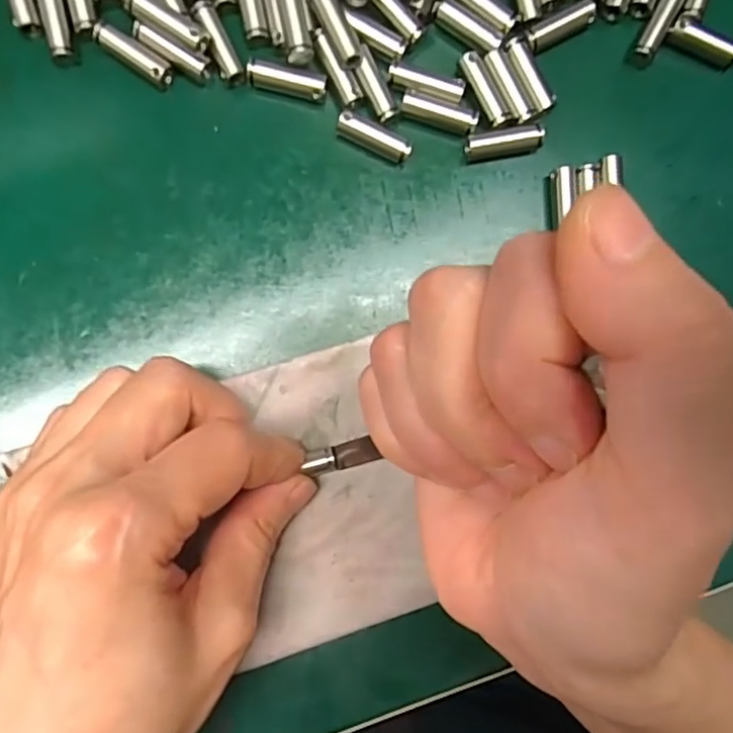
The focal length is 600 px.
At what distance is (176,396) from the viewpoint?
156 mm

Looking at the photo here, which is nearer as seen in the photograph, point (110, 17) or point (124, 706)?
point (124, 706)

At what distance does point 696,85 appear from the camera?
8.19 inches

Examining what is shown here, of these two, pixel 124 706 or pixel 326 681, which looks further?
pixel 326 681

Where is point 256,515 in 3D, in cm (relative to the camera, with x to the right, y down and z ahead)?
(-3.1, 4.2, 16.9)

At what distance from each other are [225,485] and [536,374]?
0.266 feet

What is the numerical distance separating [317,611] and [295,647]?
0.01 meters

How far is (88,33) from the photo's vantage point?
0.19 metres

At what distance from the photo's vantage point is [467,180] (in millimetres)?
201

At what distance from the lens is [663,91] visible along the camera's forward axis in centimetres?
20.6

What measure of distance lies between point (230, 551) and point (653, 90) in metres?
0.20

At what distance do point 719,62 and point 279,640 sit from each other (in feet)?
0.77

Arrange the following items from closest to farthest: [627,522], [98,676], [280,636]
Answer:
1. [627,522]
2. [98,676]
3. [280,636]

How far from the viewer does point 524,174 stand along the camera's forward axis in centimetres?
20.2

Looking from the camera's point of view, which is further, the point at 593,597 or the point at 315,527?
the point at 315,527

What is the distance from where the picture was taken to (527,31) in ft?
0.65

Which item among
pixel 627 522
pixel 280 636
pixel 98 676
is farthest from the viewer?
pixel 280 636

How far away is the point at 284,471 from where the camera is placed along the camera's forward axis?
0.563ft

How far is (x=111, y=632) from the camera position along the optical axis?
0.12 metres

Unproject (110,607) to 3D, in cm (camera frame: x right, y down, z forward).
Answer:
(-5.2, 4.9, 12.2)

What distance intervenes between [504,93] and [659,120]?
5.7 cm

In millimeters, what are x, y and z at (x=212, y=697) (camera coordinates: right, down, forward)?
(-37, 80, 145)

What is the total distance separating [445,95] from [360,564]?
0.15m
